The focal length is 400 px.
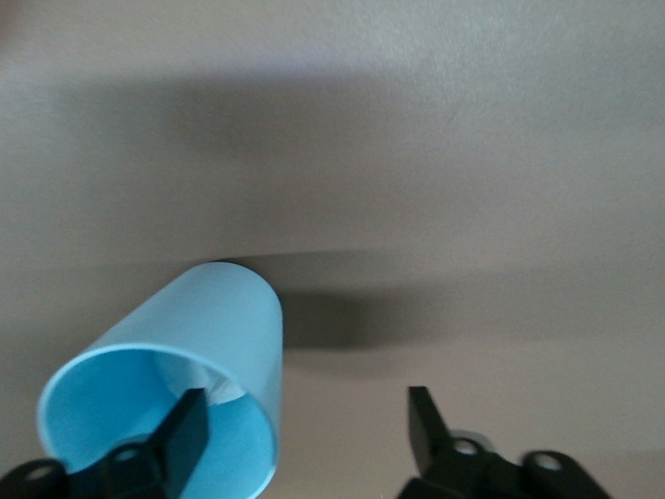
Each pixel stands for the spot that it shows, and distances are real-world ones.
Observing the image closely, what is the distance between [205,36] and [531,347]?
0.686 feet

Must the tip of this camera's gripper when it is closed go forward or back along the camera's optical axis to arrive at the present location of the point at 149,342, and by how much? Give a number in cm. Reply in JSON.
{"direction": "back", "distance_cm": 5.1}

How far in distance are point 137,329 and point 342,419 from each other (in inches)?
5.67

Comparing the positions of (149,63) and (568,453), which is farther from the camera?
(568,453)

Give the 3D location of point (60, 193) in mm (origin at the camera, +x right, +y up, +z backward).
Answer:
(-124, 26, -180)

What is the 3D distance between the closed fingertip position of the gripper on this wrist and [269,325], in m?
0.033

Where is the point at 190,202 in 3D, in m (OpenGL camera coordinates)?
(-0.065, 0.022, -0.181)

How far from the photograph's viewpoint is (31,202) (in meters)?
0.182

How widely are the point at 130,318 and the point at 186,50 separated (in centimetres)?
10.5

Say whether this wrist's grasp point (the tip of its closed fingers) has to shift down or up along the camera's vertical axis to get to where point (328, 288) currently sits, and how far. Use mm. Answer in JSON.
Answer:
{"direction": "up", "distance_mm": 42}

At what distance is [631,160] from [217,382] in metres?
0.210

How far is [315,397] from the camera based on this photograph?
222 mm

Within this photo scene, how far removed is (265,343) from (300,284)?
48 millimetres

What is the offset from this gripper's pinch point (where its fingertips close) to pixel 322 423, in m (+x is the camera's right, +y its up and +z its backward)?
(0.004, -0.039, -0.066)

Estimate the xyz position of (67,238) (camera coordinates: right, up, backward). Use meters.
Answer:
(-0.127, 0.006, -0.189)

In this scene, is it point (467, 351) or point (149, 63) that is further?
point (467, 351)

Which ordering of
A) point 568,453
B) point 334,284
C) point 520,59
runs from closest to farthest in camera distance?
1. point 520,59
2. point 334,284
3. point 568,453

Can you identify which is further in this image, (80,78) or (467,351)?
(467,351)

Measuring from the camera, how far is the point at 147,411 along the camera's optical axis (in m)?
0.175

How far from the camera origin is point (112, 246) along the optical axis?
0.190 metres

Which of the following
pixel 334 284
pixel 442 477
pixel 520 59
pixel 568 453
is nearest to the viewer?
pixel 442 477

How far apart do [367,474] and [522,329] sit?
0.427 ft

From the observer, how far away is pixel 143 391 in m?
0.178

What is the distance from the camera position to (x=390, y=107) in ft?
0.538

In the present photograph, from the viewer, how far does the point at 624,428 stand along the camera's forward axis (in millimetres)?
228

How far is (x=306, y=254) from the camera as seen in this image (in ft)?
0.621

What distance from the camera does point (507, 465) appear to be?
10.8 cm
